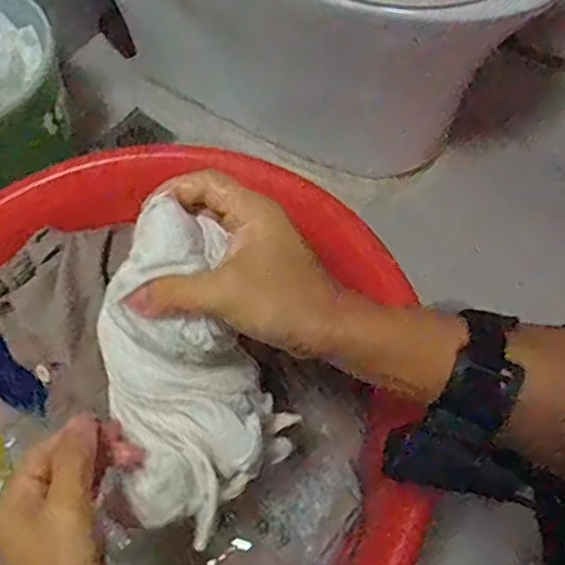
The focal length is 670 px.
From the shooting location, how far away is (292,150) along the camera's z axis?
1.154m

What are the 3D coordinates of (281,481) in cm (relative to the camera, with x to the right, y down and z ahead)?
(-0.1, 18.3, 61.6)

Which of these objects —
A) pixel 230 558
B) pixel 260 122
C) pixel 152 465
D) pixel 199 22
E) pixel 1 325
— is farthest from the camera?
pixel 260 122

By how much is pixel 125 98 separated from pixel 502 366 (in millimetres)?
1035

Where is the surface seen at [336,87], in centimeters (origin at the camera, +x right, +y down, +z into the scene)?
(8.3, -30.1, 104.3)

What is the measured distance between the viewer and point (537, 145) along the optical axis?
3.162 feet

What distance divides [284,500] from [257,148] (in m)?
0.721

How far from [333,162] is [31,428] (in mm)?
671

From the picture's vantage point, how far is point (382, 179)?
1.128m

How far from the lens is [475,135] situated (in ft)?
3.311

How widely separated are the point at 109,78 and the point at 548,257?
0.822m

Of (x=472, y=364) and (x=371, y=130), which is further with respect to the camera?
(x=371, y=130)

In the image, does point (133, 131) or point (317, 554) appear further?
point (133, 131)

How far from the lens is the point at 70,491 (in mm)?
357

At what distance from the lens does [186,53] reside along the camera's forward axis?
1108 mm

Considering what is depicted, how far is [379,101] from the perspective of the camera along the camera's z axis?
1.038 m

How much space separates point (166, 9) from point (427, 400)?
2.791 feet

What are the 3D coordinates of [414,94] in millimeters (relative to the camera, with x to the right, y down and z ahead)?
(196, -280, 1005)

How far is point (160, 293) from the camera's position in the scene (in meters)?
0.363

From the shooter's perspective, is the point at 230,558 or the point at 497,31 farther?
the point at 497,31

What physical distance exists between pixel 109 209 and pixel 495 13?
54.1 centimetres

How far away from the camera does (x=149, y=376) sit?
43.8 cm

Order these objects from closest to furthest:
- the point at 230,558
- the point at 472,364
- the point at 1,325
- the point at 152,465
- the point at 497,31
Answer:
the point at 472,364 → the point at 152,465 → the point at 230,558 → the point at 1,325 → the point at 497,31
